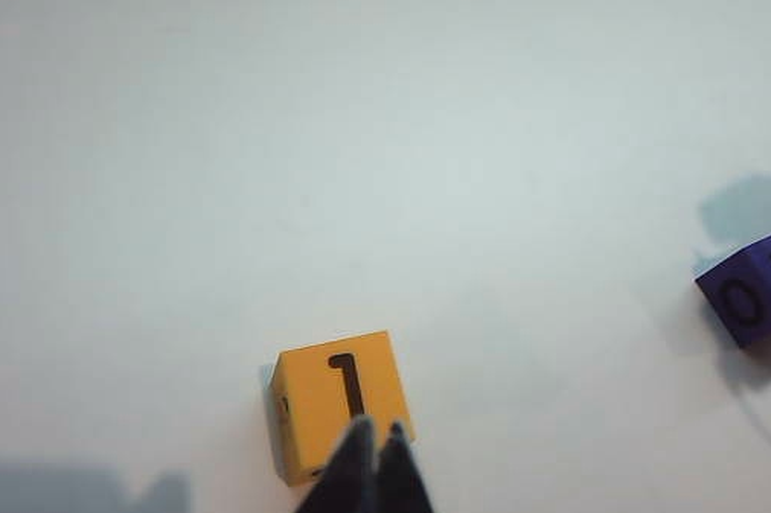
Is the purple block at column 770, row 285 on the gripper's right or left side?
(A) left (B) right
B

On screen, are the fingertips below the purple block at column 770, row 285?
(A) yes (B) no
A

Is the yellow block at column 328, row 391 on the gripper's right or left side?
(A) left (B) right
A

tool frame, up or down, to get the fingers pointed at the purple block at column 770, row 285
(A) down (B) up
A

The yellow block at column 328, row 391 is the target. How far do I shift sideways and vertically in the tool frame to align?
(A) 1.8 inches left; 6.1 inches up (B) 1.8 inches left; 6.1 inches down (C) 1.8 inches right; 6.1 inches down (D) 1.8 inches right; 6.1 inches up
B

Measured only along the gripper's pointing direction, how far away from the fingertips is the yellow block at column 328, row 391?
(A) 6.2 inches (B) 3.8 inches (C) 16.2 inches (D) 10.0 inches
A

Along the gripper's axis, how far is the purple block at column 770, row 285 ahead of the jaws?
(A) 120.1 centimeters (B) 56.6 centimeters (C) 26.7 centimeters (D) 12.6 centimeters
C

